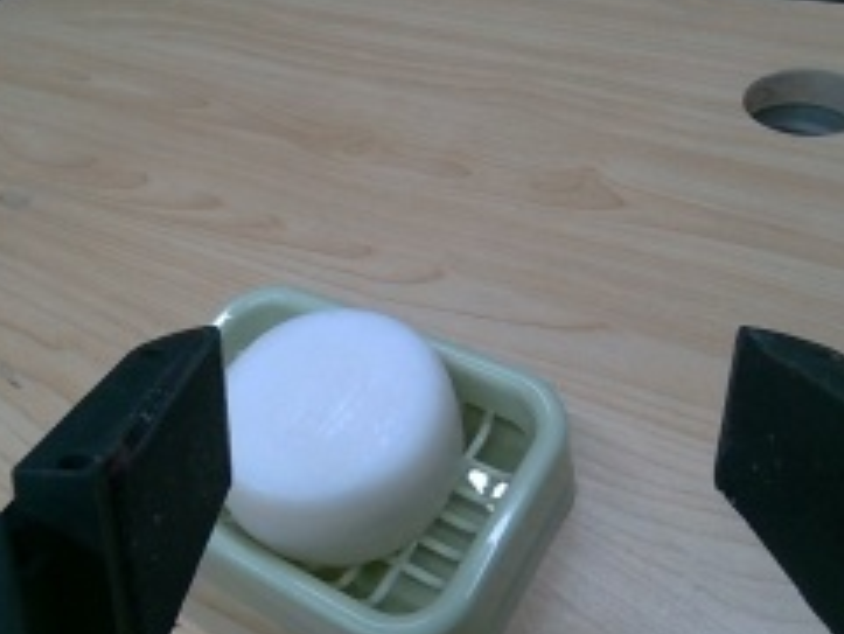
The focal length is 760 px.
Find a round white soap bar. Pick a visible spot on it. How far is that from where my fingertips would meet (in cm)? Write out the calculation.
Where the fingertips would meet: at (472, 394), depth ≈ 11.2 cm
Round white soap bar: at (344, 432), depth ≈ 18.4 cm
Ahead = object depth − fingertip depth = 18.4 − 11.2 = 7.2 cm
Right of the fingertips ≈ -2.5 cm
Down from the fingertips ≈ 1.3 cm
Straight-line distance = √(ahead² + right² + down²) = √(7.2² + (-2.5)² + 1.3²) = 7.7 cm
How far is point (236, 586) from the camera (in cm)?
20.5
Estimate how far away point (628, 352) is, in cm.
25.1
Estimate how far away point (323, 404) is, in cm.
19.1
